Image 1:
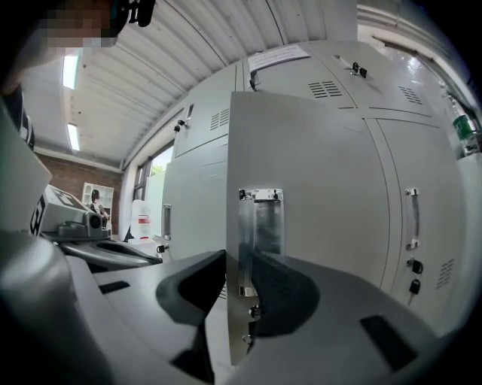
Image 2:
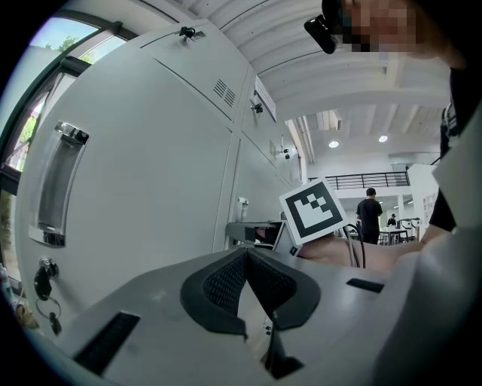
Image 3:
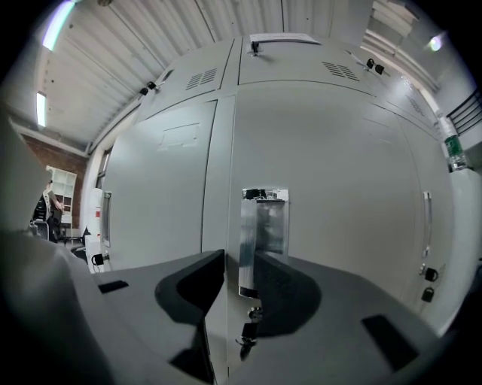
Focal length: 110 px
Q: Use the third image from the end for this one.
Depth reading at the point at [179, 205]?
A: It's roughly 299 mm from the lens.
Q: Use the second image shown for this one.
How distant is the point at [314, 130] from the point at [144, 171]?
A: I get 6244 mm.
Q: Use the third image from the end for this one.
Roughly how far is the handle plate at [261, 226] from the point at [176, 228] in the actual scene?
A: It comes to 277 mm.
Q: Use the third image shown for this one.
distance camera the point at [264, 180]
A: The depth is 106 mm.
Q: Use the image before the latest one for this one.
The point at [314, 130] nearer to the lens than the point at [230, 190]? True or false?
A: false
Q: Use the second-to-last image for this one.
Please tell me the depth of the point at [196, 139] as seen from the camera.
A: Looks like 168 mm.
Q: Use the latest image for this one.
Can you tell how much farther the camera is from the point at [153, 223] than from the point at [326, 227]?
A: About 39 mm further away.
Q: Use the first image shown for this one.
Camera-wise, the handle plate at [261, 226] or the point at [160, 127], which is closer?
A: The handle plate at [261, 226] is the nearer one.
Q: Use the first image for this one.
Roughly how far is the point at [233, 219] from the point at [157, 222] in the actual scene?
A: I'd say 2333 mm.
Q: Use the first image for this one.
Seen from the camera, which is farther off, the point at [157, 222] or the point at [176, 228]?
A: Probably the point at [157, 222].
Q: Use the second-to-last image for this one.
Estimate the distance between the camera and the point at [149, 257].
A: Approximately 102 mm.
